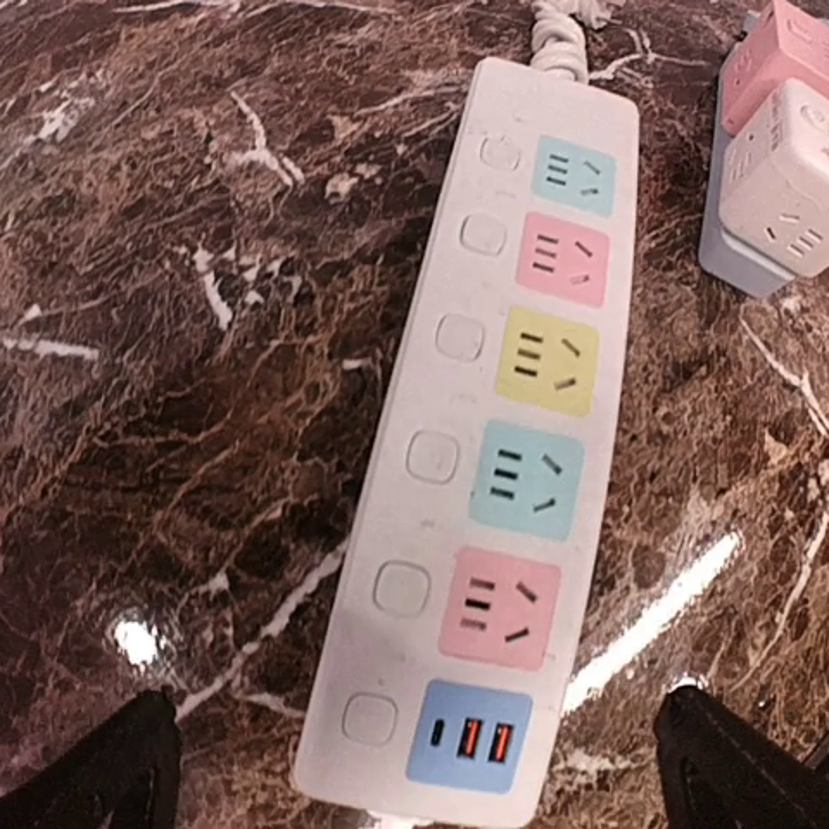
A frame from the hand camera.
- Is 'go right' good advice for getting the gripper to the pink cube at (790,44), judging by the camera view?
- yes
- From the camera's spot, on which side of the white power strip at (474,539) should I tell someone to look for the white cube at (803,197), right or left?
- right
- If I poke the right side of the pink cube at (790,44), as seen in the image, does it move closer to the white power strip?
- yes
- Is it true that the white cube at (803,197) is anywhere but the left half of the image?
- yes
